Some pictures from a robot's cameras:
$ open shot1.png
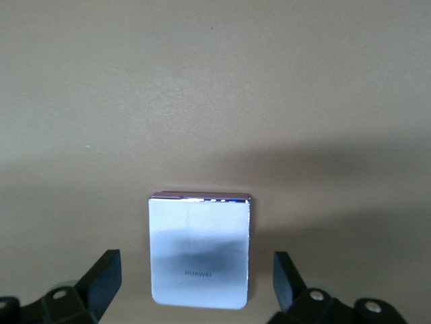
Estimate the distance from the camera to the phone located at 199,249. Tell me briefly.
The phone located at 199,249 sits about 0.189 m away.
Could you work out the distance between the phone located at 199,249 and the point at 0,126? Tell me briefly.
That's roughly 0.196 m.
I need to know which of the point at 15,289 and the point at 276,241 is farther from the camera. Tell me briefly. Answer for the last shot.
The point at 15,289 is more distant.
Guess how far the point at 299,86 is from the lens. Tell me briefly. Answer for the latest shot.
The point at 299,86 sits about 0.180 m away.
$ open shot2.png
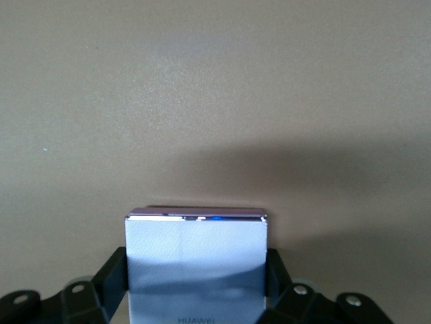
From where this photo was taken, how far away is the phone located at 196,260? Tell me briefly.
Close to 0.133 m.
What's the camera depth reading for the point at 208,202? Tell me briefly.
It's roughly 0.147 m from the lens.
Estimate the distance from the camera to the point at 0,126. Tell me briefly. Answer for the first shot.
Close to 0.217 m.
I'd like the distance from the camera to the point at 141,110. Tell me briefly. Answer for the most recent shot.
That's 0.146 m.
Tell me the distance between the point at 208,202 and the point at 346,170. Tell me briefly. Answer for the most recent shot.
That's roughly 0.076 m.
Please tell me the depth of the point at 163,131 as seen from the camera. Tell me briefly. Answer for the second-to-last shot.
It's 0.198 m away.
